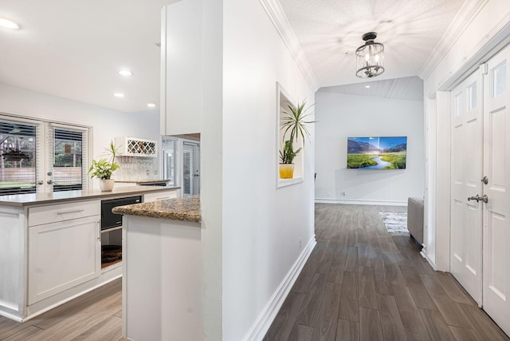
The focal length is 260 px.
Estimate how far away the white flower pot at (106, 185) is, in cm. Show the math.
Endpoints: (99, 183), (114, 183)
Physical size: about 16.7 cm
Size in the image = 114 - 99 = 15 px
Depth = focal length * physical size / size in the image = 260 * 16.7 / 15 = 289.5 cm
